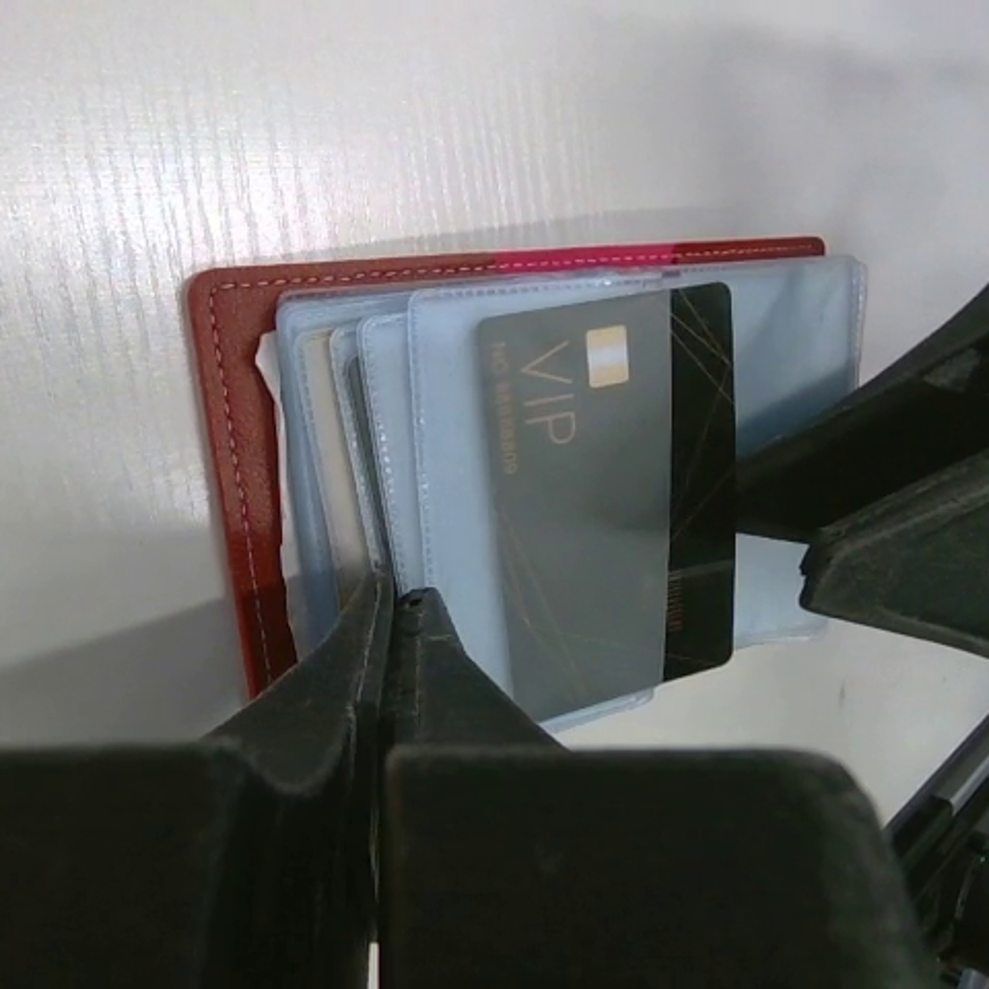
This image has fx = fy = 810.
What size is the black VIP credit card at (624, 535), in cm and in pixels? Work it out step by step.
True size ≈ 8.4 cm
Edges: (602, 302), (639, 689)
Size in pixels = √((639 - 602)² + (689 - 302)²) = 389 px
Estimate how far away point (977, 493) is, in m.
0.130
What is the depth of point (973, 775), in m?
0.423
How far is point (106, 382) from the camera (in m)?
0.125
